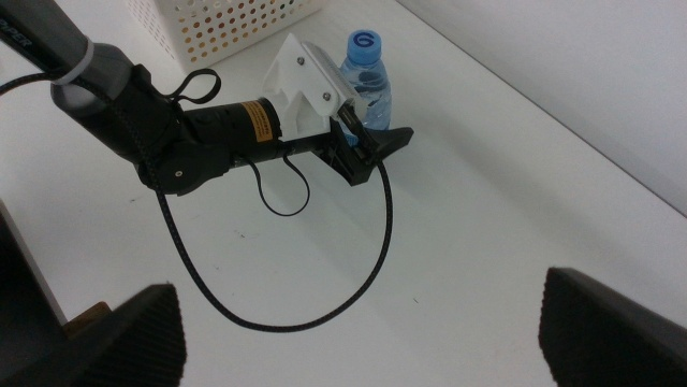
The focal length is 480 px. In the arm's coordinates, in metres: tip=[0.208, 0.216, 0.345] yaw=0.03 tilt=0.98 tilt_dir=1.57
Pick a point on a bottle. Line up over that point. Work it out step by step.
Bottle: at (368, 74)
Where the gripper would land: below the image
Error right in the image ≈ 0.027 m
Error up in the image ≈ 0.325 m
Image right, in the arm's axes = (cos(yaw), sin(yaw)) = (cos(0.03), sin(0.03)) = (1.000, 0.030)
Image up, in the arm's axes = (-sin(yaw), cos(yaw)) = (-0.030, 1.000)
Move = error right × image right + error up × image up = 0.027 × (1.000, 0.030) + 0.325 × (-0.030, 1.000) = (0.017, 0.326) m
Goal = tip + move = (0.208, 0.216) + (0.017, 0.326) = (0.225, 0.542) m
Distance to move = √(0.017² + 0.326²) = 0.326 m
Lined up before moving (within 0.02 m)? 0.326 ≥ 0.02, so no
